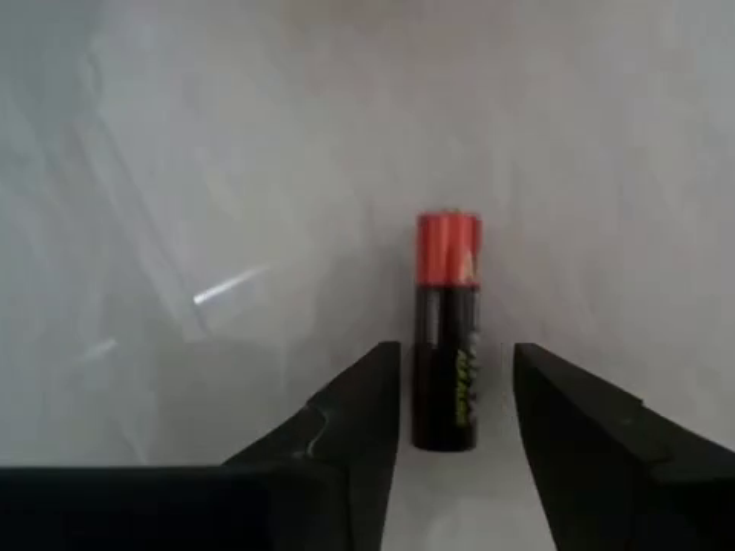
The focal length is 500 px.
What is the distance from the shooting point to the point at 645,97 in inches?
4.52

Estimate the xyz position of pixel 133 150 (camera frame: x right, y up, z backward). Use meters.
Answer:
(-0.054, 0.029, -0.121)

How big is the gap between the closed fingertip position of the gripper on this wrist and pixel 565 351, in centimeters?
2.7

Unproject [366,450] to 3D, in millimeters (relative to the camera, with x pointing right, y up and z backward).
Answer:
(0, -25, -70)

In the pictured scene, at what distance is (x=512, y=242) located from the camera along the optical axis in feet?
0.374

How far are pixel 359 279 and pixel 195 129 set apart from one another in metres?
0.052

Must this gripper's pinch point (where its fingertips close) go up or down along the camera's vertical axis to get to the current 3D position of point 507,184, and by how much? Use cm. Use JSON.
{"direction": "up", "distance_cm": 4.1}

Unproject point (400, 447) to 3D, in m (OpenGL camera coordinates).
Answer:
(0.008, -0.039, -0.113)

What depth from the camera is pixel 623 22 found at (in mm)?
116

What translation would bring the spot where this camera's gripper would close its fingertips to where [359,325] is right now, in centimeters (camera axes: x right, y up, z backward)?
(-2.1, 0.8, -0.7)

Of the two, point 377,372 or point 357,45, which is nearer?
point 377,372

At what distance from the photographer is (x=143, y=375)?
11.7cm

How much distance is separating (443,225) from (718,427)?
81mm

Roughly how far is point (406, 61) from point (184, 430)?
10.0 centimetres

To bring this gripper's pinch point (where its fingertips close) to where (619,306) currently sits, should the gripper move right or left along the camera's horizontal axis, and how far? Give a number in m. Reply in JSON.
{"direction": "right", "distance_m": 0.040}

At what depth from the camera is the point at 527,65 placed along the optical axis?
117 mm

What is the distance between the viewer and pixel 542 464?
8.6 centimetres

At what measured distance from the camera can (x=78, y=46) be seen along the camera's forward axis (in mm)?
123

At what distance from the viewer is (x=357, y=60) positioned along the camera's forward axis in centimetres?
11.9

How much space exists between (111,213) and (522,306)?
0.098 m

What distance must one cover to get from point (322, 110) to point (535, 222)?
5.7 centimetres

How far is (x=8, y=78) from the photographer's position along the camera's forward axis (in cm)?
12.4

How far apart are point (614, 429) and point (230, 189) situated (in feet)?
0.309

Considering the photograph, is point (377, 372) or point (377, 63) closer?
point (377, 372)
